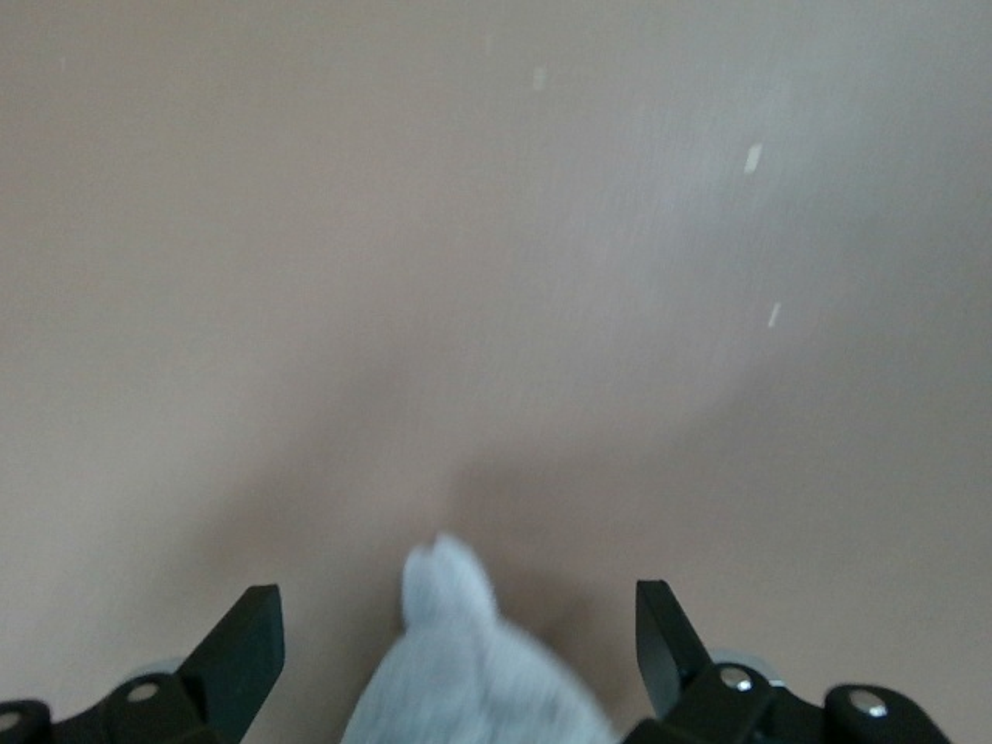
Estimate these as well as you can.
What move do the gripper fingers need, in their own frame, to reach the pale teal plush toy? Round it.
I'd say 0 centimeters to the right, 3 centimeters down and 1 centimeter forward.

